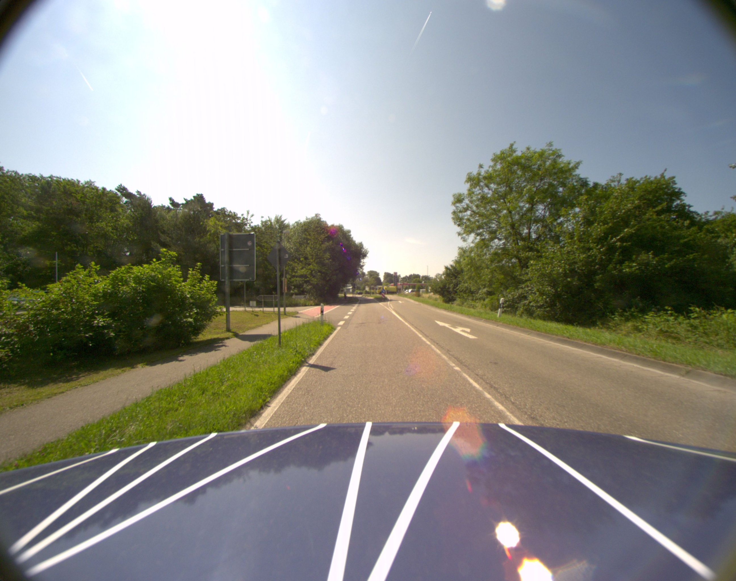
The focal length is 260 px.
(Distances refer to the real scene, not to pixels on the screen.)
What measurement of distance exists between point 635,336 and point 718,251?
9.40 metres

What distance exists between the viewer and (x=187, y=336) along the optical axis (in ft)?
27.6

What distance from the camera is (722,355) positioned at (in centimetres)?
618

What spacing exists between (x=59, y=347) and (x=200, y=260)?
25.2 m

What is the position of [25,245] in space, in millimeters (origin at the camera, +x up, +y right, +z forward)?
(4448, -31914, 23969)

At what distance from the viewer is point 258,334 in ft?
37.3

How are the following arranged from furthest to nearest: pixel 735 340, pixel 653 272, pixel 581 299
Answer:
pixel 581 299 → pixel 653 272 → pixel 735 340

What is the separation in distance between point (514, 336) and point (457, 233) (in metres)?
9.67

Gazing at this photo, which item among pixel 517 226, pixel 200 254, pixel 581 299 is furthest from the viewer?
pixel 200 254

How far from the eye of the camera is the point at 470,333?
947cm

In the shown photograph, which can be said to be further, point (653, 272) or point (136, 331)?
point (653, 272)

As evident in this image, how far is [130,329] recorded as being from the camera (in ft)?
24.8

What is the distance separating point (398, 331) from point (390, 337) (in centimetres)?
124

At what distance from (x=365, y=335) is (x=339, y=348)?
2275mm

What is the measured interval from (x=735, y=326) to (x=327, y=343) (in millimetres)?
10966

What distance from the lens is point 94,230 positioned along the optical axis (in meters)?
28.8

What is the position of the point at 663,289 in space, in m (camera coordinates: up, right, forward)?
(0.15, 11.90, 10.45)

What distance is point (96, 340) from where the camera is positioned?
7233 millimetres

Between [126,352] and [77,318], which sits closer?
[77,318]

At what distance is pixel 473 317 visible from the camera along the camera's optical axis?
13273 millimetres

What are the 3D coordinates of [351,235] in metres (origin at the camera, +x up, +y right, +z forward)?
(11.25, -3.52, 49.83)

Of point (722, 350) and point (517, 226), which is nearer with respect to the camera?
point (722, 350)

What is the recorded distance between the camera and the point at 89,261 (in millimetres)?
29447
